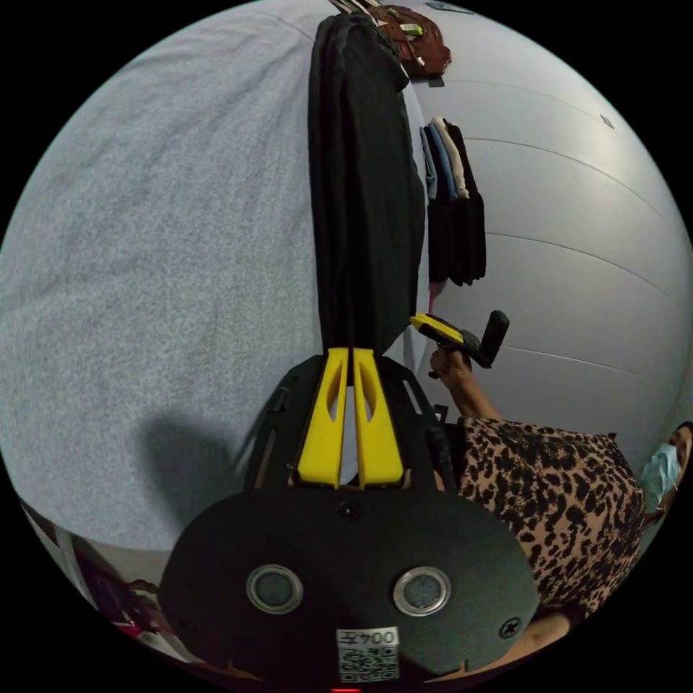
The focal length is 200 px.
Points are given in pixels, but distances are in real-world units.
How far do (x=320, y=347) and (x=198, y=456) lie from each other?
0.447 feet

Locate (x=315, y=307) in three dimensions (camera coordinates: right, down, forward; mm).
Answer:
(-32, -41, 174)

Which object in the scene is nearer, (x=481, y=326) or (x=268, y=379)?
(x=268, y=379)

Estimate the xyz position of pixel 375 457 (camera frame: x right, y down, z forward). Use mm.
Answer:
(8, 37, 67)

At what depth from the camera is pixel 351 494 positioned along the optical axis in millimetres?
51

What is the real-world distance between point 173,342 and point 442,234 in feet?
2.995

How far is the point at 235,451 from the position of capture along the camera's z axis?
11.6 centimetres

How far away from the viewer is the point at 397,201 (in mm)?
257

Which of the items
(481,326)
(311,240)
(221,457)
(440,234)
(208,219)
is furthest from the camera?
(481,326)

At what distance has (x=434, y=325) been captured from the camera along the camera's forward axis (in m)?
0.391

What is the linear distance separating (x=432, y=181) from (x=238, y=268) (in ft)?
3.007

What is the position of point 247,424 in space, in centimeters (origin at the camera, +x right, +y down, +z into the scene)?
(-7.2, 4.9, 12.5)

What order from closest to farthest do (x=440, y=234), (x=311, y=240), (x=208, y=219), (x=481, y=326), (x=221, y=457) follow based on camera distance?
(x=208, y=219), (x=221, y=457), (x=311, y=240), (x=440, y=234), (x=481, y=326)

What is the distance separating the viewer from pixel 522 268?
83.1 cm

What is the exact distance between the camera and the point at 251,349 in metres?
0.121

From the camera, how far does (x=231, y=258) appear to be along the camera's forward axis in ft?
0.315

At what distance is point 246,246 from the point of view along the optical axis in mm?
103

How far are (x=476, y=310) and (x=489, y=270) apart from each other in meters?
0.256

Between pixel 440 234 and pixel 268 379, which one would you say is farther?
pixel 440 234

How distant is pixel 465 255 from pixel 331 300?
81.7 centimetres

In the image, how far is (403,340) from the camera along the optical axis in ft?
1.632

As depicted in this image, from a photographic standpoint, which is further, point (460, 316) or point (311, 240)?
point (460, 316)

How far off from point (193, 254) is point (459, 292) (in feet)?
4.217
